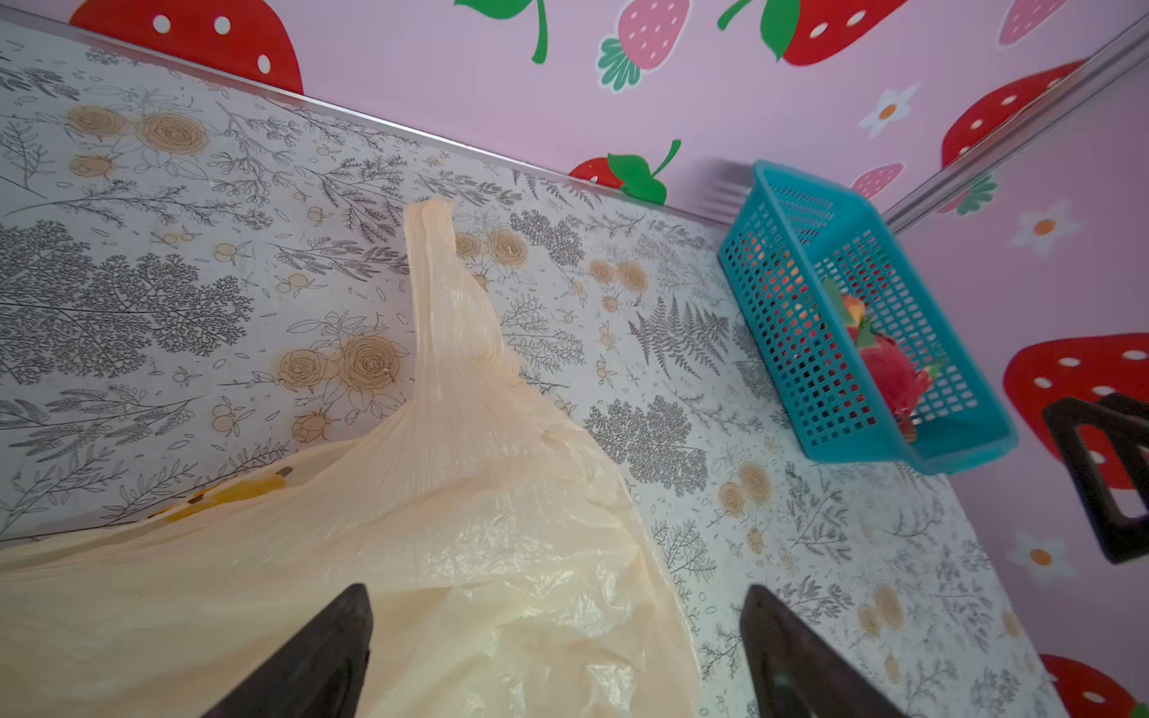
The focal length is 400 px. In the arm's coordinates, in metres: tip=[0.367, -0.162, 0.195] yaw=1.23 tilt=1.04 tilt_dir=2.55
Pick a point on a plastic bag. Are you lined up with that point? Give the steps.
Plastic bag: at (473, 510)
Spot straight below the gripper: (437, 621)
Offset right in the image ≈ 0.008 m
Offset up in the image ≈ 0.052 m
Image right, in the arm's axes = (cos(yaw), sin(yaw)) = (cos(1.23), sin(1.23)) = (0.334, 0.942)
Image up, in the arm's axes = (-sin(yaw), cos(yaw)) = (-0.942, 0.334)
Move = offset right × image right + offset up × image up = 0.008 × (0.334, 0.942) + 0.052 × (-0.942, 0.334) = (-0.046, 0.025) m
Target = tip + move = (0.367, -0.162) + (-0.046, 0.025) = (0.321, -0.137) m
Distance to move = √((-0.046)² + 0.025²) = 0.052 m
Lined up (within 0.02 m)? 0.052 ≥ 0.02, so no
